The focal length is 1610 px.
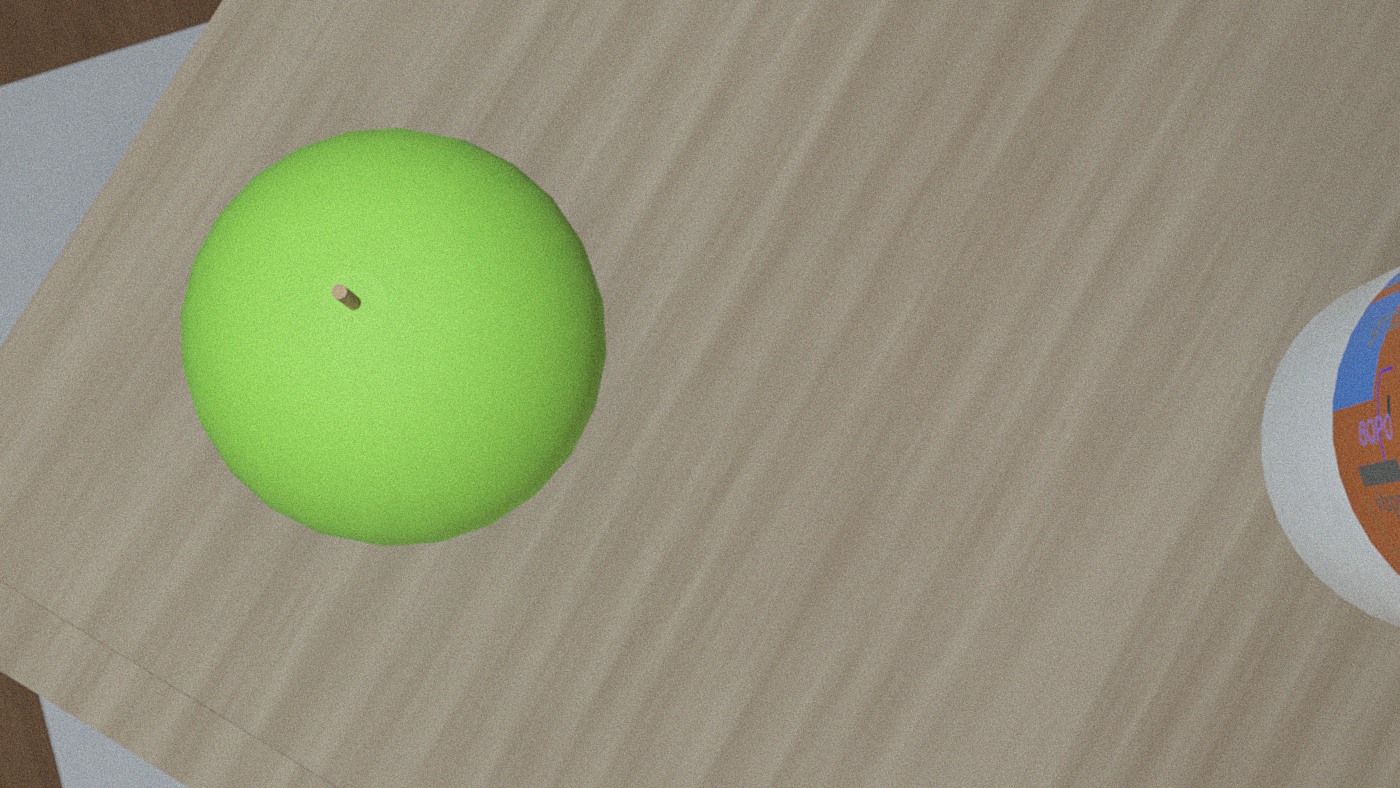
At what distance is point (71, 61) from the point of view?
4.896ft

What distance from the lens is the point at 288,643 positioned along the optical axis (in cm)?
33.2

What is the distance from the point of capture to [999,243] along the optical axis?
0.340 m

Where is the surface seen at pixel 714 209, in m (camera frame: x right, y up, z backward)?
(0.003, 0.039, -0.342)

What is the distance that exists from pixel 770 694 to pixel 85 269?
0.559 feet

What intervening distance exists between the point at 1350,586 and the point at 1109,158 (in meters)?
0.100

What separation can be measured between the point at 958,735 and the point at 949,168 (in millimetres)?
118

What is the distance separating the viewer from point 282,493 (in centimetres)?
28.2

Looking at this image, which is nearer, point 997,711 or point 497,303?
point 497,303

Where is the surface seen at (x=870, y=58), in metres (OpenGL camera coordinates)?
(0.037, 0.072, -0.345)

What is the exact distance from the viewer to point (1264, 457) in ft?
1.085

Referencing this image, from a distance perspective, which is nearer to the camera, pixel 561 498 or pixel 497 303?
pixel 497 303

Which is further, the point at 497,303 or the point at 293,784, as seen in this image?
the point at 293,784

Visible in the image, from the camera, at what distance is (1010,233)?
34.0 cm

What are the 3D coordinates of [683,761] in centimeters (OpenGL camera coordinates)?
(-0.3, -7.5, -32.7)

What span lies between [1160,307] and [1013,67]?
0.197 ft

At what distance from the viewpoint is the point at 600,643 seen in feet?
1.084

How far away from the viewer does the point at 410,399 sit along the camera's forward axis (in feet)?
0.880

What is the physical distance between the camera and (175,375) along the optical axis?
33.9 centimetres

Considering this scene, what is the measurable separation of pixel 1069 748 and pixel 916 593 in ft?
0.143

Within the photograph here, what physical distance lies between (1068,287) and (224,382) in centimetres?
17.2
